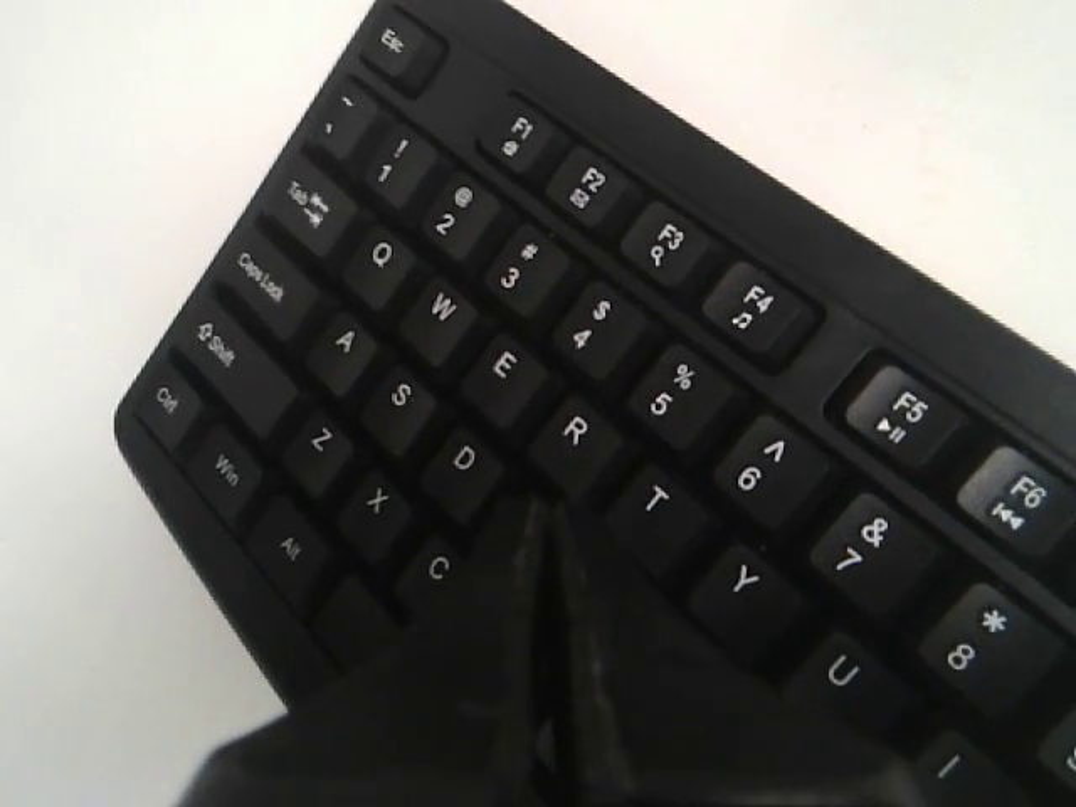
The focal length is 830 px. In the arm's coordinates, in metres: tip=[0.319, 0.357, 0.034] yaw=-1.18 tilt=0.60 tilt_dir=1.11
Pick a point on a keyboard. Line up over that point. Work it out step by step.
Keyboard: pixel (498, 281)
Where the gripper would land: (609, 575)
Error right in the picture ≈ -0.023 m
Error up in the picture ≈ 0.054 m
Picture right, in the arm's axes = (cos(yaw), sin(yaw)) = (cos(-1.18), sin(-1.18)) = (0.381, -0.925)
Picture up, in the arm's axes = (-sin(yaw), cos(yaw)) = (0.925, 0.381)
Move = error right × picture right + error up × picture up = -0.023 × (0.381, -0.925) + 0.054 × (0.925, 0.381) = (0.041, 0.042) m
New position = tip + move = (0.319, 0.357) + (0.041, 0.042) = (0.360, 0.399) m
Length of the move = √(0.041² + 0.042²) = 0.059 m
Lined up to begin with (within 0.02 m)? 0.059 ≥ 0.02, so no
